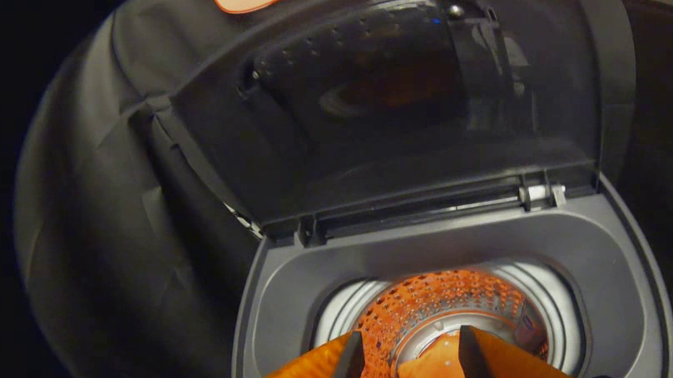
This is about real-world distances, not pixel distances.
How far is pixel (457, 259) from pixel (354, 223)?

113 millimetres.

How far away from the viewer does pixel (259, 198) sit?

296 millimetres.

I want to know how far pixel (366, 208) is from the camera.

262 millimetres.

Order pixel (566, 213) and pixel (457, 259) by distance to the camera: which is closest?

Pixel (566, 213).

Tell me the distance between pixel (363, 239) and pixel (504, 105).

185 millimetres.

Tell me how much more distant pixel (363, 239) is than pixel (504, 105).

90 millimetres.

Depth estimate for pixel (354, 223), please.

276 millimetres.

